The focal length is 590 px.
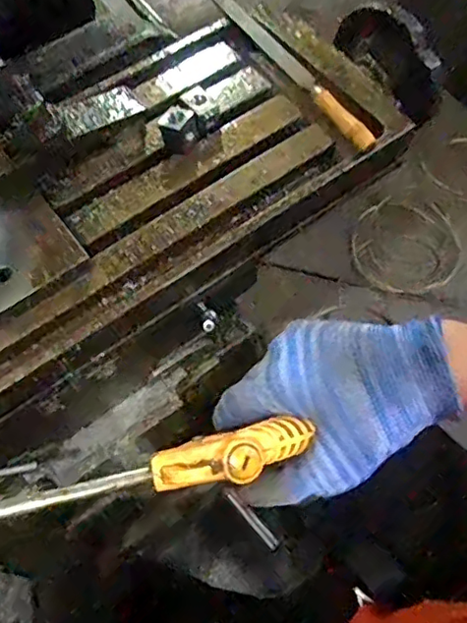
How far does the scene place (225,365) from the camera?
26.54 inches

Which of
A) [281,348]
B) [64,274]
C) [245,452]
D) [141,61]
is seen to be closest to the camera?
[245,452]

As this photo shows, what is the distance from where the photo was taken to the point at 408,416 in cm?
29.5

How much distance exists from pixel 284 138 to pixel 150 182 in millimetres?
138

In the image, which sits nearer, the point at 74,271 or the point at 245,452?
the point at 245,452

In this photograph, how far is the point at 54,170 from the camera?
507 millimetres

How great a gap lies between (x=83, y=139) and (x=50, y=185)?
5.1 cm

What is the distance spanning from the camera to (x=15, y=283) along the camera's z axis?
1.548ft

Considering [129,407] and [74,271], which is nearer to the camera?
[74,271]

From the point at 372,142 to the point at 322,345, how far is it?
0.298 metres

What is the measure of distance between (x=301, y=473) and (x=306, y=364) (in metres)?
0.054

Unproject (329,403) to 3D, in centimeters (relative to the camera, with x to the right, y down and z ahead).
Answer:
(4.7, 4.4, 29.0)

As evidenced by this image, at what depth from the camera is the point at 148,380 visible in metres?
0.621

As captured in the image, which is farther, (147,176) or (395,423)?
(147,176)

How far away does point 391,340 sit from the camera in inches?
12.40

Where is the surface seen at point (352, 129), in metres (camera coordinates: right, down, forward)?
(0.111, -0.171, 0.553)

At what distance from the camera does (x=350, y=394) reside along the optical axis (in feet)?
0.956

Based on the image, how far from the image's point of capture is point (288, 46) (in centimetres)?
61.1

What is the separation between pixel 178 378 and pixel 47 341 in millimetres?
184

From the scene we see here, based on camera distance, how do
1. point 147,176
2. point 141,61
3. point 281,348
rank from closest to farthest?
1. point 281,348
2. point 147,176
3. point 141,61

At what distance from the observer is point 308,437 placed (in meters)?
0.300

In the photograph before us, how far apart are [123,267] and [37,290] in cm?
7.3

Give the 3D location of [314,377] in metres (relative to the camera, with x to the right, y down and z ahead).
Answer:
(0.040, 0.033, 0.297)
